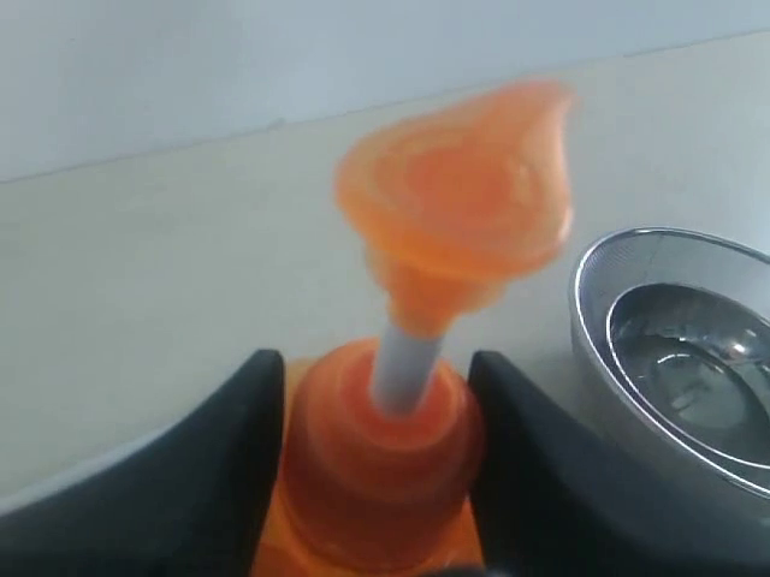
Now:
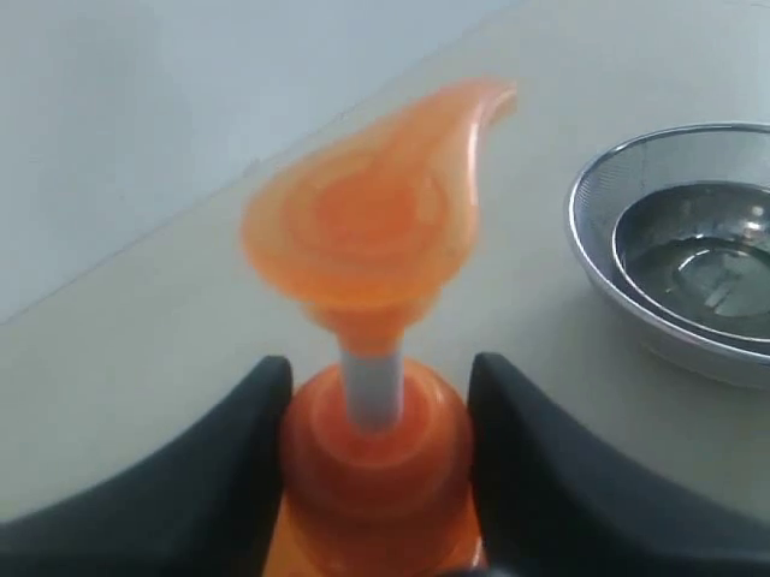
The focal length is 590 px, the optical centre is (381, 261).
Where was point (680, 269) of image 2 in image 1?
[658, 363]
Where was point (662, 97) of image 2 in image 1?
[684, 201]
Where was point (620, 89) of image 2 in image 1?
[648, 179]
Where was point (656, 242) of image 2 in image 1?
[643, 330]
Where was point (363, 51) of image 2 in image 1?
[427, 53]
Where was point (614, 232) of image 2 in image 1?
[613, 305]
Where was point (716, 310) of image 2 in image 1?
[680, 413]
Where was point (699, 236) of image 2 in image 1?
[683, 339]
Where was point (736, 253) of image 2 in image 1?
[713, 366]
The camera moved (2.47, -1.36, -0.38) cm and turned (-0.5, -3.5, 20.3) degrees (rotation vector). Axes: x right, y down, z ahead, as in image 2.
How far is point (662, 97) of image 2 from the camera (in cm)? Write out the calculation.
Match in image 1: (684, 201)
Lens distortion: small
Without the rotation = (684, 201) rotated by (0.5, 3.5, -20.3) degrees = (688, 82)
Disparity in x = 688 - 662 = 26 px
Pixels from centre = 688 - 381 = 307 px
Depth = (focal length × move right - pixels from centre × move ahead) / disparity = (590 × 2.47 - 307 × (-0.38)) / 26 = (1457.3 - (-116.66)) / 26 = 1573.96 / 26 = 60.5 cm
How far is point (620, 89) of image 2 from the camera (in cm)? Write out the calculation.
Match in image 1: (648, 179)
Lens distortion: small
Without the rotation = (648, 179) rotated by (0.5, 3.5, -20.3) degrees = (645, 75)
Disparity in x = 645 - 620 = 25 px
Pixels from centre = 645 - 381 = 264 px
Depth = (focal length × move right - pixels from centre × move ahead) / disparity = (590 × 2.47 - 264 × (-0.38)) / 25 = (1457.3 - (-100.32)) / 25 = 1557.62 / 25 = 62.3 cm
